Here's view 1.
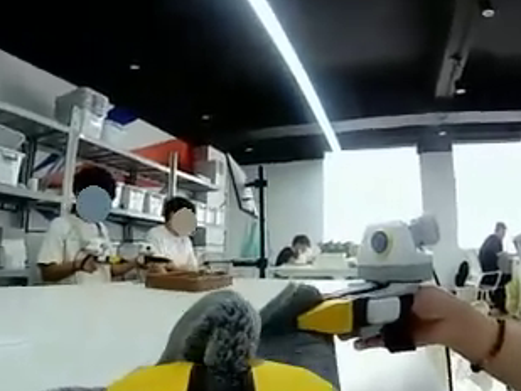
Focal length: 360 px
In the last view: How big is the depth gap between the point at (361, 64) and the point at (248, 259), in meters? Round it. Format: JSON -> {"estimate_m": 1.4}
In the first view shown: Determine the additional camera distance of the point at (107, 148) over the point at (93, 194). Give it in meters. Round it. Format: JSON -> {"estimate_m": 1.2}
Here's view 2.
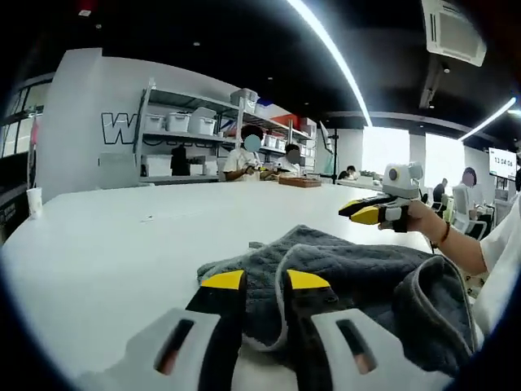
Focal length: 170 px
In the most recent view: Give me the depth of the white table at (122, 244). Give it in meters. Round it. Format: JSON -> {"estimate_m": 0.2}
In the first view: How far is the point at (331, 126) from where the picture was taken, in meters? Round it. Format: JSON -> {"estimate_m": 5.0}
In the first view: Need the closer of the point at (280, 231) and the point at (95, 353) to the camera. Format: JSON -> {"estimate": "point at (95, 353)"}
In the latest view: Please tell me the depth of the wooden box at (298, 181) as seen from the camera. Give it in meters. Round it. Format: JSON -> {"estimate_m": 1.3}
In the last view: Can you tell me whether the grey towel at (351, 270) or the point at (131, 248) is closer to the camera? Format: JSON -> {"estimate": "grey towel at (351, 270)"}
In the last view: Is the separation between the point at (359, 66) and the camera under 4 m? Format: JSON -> {"estimate": true}
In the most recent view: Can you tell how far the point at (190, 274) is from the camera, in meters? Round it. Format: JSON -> {"estimate_m": 0.2}
